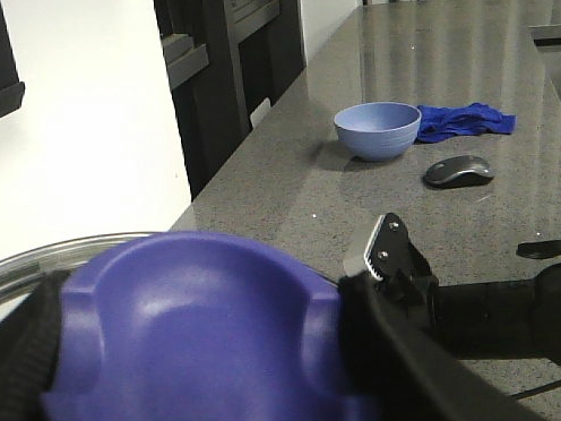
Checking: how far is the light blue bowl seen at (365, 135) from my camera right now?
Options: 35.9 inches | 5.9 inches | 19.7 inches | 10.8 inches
35.9 inches
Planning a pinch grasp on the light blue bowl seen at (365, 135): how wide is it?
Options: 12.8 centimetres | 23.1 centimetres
12.8 centimetres
